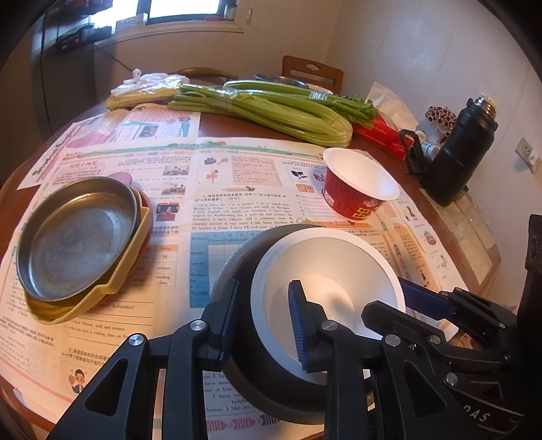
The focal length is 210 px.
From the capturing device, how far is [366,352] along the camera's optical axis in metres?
0.065

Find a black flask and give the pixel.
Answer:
[457,162]

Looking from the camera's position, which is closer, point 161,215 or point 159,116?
point 161,215

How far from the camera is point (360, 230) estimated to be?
236mm

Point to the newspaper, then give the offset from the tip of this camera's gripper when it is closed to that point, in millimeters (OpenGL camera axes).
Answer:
[217,217], offset (-51, 48, -78)

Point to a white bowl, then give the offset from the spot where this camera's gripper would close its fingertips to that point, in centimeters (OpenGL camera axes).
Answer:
(325, 288), offset (4.7, -1.2, -3.0)

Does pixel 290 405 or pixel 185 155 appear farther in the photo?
pixel 185 155

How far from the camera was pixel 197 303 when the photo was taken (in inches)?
5.92

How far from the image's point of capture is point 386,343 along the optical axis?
63 mm

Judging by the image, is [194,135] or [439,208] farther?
[439,208]

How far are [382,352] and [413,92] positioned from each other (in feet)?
3.565

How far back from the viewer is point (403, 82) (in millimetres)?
652

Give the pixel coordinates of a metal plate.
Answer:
[75, 237]

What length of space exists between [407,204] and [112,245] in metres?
0.421

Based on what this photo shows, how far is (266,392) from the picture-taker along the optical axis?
0.289 ft

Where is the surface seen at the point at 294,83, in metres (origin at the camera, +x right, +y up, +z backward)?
(0.083, 0.462, -0.536)

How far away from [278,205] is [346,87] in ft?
4.145

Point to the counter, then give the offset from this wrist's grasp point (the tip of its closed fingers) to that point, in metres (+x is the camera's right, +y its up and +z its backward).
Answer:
[230,129], offset (-0.067, 0.219, -0.214)

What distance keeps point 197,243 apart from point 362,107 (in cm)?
40.3

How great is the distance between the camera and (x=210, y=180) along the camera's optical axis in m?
0.241

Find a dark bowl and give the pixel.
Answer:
[244,325]

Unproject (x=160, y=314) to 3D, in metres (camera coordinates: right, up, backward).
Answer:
(-0.082, -0.065, -0.137)

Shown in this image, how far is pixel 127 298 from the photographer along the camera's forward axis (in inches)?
5.39
